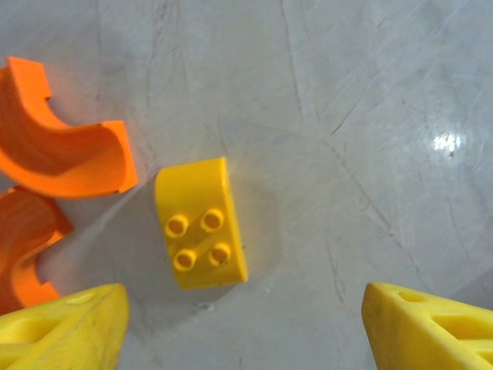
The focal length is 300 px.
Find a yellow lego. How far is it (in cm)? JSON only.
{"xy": [194, 200], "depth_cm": 13.2}
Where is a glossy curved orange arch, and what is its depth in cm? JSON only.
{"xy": [58, 159], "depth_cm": 14.1}
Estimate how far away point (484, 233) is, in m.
0.145
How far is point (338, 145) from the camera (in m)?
0.140
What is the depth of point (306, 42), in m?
0.131
